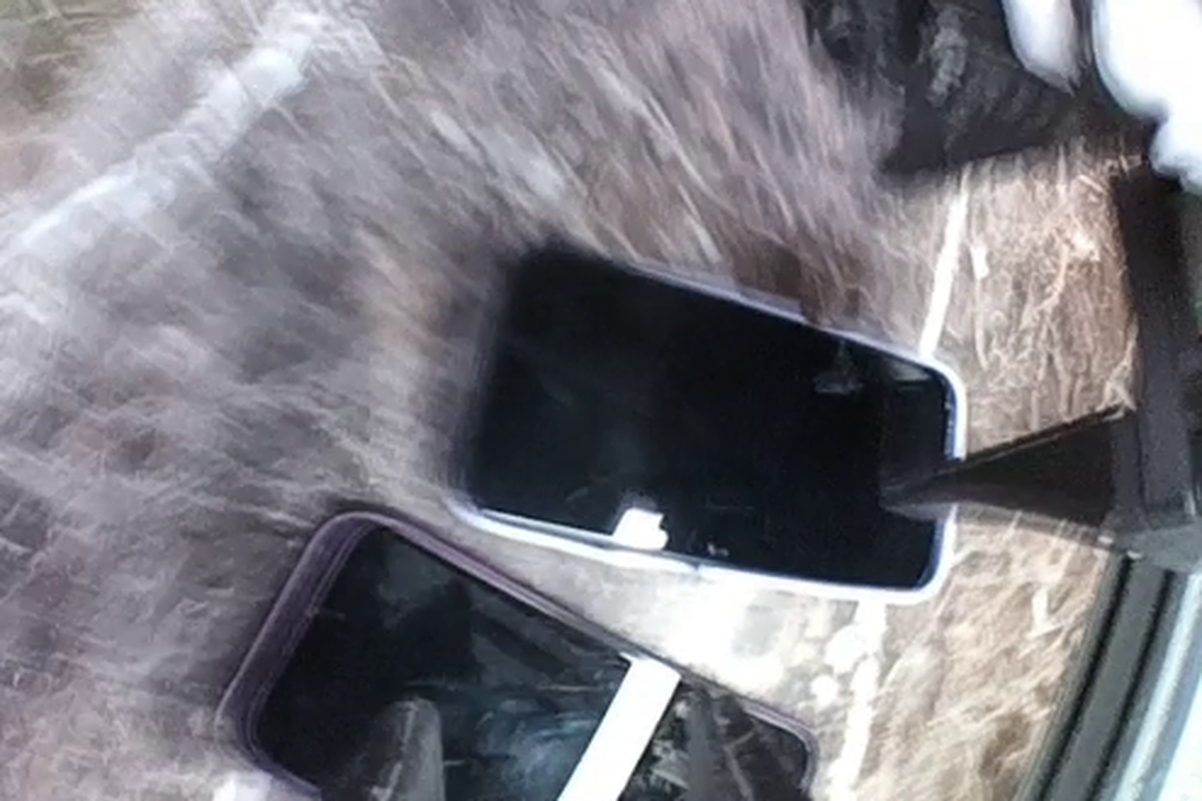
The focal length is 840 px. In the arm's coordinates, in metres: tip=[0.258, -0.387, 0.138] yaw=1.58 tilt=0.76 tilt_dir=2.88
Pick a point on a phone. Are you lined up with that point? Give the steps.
Phone: pixel (665, 419)
Going straight down, the gripper lands at: (458, 652)
Offset right in the picture ~ 0.054 m
Offset up in the picture ~ 0.058 m
Picture right, in the arm's axes = (cos(yaw), sin(yaw)) = (cos(1.58), sin(1.58)) = (-0.009, 1.000)
Picture up, in the arm's axes = (-sin(yaw), cos(yaw)) = (-1.000, -0.009)
Move = offset right * picture right + offset up * picture up = 0.054 * (-0.009, 1.000) + 0.058 * (-1.000, -0.009) = (-0.058, 0.053) m
Goal = tip + move = (0.258, -0.387) + (-0.058, 0.053) = (0.200, -0.334) m
Distance to move = sqrt((-0.058)**2 + 0.053**2) = 0.079 m
Lined up (within 0.02 m)? 0.079 >= 0.02, so no
